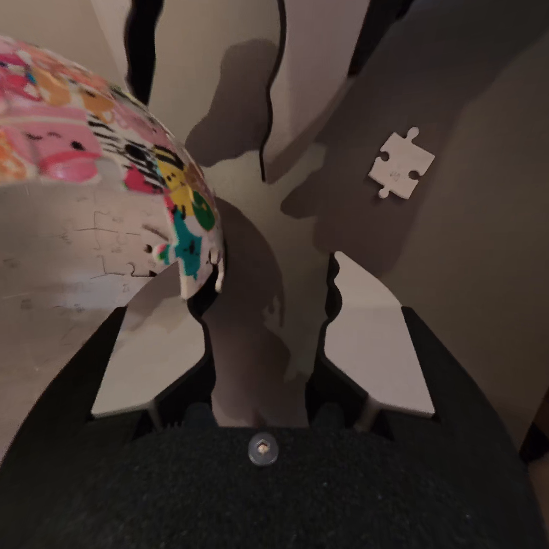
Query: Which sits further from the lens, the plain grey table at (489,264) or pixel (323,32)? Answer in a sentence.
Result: Of the pair pixel (323,32) and the plain grey table at (489,264), the one farther out is the plain grey table at (489,264).
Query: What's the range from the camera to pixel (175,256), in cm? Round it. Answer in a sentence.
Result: Pixel (175,256) appears at a camera distance of 7 centimeters.
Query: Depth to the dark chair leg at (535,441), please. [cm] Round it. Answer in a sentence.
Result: The dark chair leg at (535,441) sits 16 centimeters from the camera.
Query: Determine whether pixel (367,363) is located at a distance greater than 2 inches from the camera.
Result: Yes
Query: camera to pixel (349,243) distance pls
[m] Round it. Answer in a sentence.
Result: Pixel (349,243) is at a depth of 0.15 meters.
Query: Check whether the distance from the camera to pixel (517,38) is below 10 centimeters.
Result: No
